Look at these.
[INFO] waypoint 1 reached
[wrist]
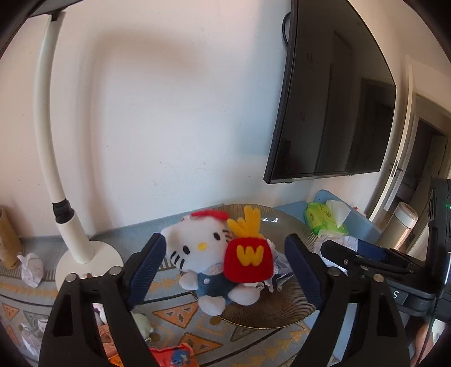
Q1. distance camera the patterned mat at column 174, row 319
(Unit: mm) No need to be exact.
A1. 204

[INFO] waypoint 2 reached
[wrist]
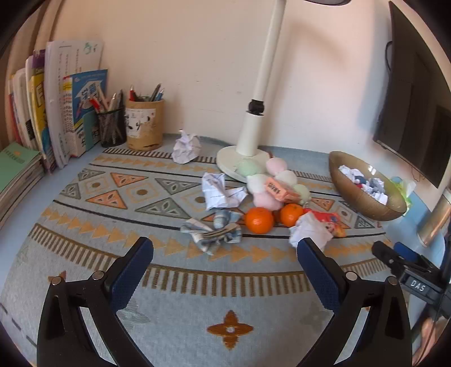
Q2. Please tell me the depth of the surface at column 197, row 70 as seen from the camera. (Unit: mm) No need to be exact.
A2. 348

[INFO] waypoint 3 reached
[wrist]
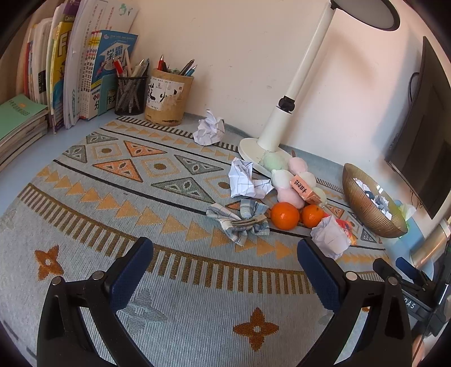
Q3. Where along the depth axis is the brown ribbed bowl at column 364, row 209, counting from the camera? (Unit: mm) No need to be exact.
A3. 275

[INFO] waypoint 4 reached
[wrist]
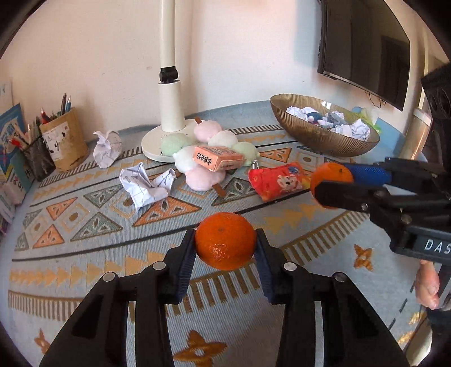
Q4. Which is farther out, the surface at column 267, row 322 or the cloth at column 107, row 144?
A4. cloth at column 107, row 144

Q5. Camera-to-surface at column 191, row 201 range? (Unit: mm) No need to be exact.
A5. 212

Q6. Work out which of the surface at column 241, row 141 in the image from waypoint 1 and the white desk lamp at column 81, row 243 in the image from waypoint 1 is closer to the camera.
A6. white desk lamp at column 81, row 243 in the image from waypoint 1

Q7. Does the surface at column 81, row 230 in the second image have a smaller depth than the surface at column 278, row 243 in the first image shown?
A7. yes

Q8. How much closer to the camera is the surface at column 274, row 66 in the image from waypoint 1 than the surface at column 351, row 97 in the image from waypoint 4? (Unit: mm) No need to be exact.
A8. 219

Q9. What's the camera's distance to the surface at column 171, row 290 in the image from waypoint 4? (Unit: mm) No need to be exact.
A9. 64

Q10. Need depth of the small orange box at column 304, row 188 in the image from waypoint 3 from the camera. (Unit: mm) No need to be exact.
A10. 240

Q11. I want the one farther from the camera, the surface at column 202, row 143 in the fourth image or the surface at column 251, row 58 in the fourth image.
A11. surface at column 251, row 58 in the fourth image

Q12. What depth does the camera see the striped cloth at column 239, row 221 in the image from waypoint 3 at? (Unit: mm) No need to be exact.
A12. 190

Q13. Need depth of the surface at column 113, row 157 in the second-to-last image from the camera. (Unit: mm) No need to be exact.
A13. 223

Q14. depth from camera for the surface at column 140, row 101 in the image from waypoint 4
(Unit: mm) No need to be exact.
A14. 323

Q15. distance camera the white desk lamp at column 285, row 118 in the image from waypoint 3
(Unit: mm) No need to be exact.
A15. 330

